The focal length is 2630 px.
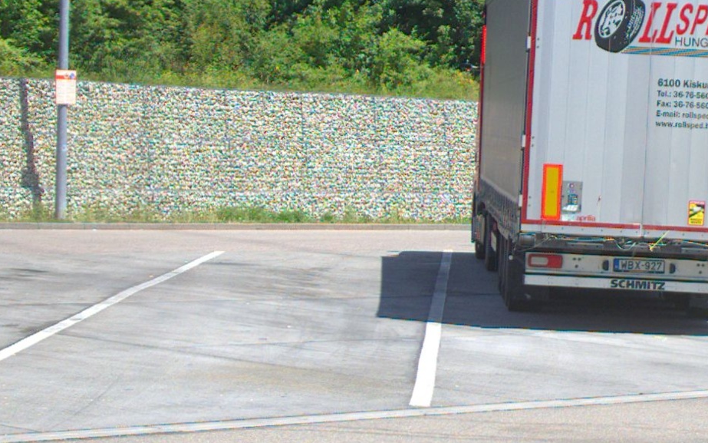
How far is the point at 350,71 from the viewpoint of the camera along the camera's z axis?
55697 millimetres

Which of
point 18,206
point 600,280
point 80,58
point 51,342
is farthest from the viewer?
point 80,58

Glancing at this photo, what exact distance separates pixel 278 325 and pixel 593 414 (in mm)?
7525

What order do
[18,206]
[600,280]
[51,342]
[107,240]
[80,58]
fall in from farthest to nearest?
[80,58], [18,206], [107,240], [600,280], [51,342]

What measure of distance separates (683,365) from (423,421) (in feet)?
19.3

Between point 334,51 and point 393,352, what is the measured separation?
33.6 m

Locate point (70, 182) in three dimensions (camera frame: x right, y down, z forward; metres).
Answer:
(-5.24, -0.72, 48.90)

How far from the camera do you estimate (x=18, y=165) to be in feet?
158

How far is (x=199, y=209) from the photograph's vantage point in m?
50.9

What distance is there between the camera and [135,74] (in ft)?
170

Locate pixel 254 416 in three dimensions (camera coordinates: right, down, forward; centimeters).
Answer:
(-68, 133, 1806)

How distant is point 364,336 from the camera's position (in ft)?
81.8

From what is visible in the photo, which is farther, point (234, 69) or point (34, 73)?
point (234, 69)

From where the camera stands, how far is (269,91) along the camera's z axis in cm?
5249

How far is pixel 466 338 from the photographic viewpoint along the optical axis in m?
25.3

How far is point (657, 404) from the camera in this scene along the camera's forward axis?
19.5 m

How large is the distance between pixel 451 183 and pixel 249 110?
215 inches

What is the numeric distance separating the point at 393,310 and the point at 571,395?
8.57 meters

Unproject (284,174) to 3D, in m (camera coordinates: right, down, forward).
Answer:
(-1.37, -0.92, 52.41)

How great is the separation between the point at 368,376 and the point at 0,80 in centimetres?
2804

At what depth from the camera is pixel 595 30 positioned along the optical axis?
26.5 meters

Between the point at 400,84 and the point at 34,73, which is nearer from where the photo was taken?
the point at 34,73

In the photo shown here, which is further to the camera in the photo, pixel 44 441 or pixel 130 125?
pixel 130 125
